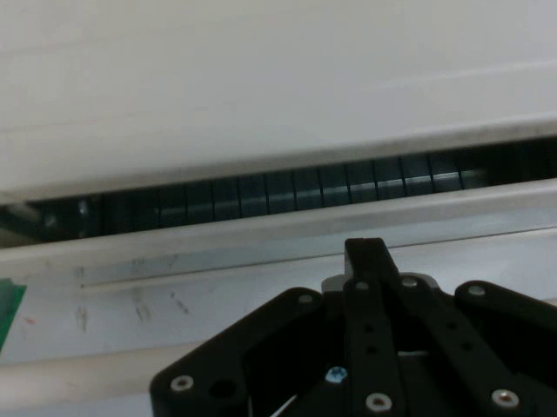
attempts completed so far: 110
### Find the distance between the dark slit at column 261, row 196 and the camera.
0.483 meters

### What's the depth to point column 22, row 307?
0.511 meters

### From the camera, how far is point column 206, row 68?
0.186 meters

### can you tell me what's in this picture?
a black gripper with metal screws is in front of some white panels with a long dark gap running between them, and a bit of green shows at the left edge.

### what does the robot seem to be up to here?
hard to tell, no clear task

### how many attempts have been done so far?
110 attempts

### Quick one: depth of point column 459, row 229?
0.477 meters

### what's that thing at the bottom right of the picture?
it's a black gripper with screws in it.

